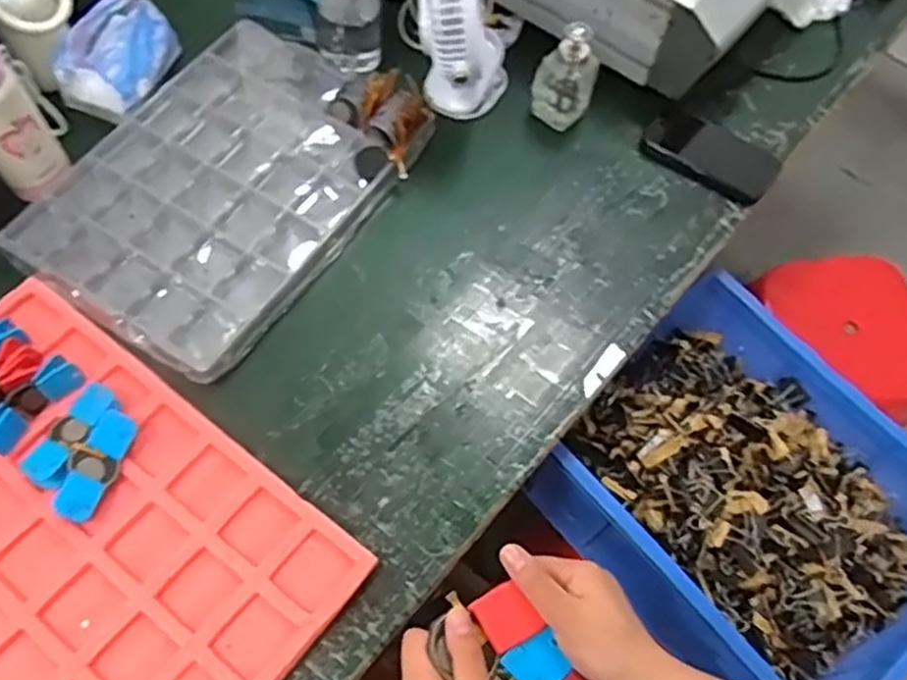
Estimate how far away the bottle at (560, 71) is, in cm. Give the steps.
Opposite edges: (590, 28), (543, 124)
Physical size ≈ 13.2 cm
Apparent size = √((590 − 543)² + (124 − 28)²) = 107 px
Focal length ≈ 730 px
Distance from the camera = focal length × physical size / apparent size = 730 × 13.2 / 107 = 90.1 cm
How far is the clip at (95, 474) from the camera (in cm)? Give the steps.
Opposite edges: (115, 410), (67, 519)
Physical size ≈ 11.5 cm
Apparent size = √((115 − 67)² + (519 − 410)²) = 119 px
Distance from the camera = focal length × physical size / apparent size = 730 × 11.5 / 119 = 70.5 cm
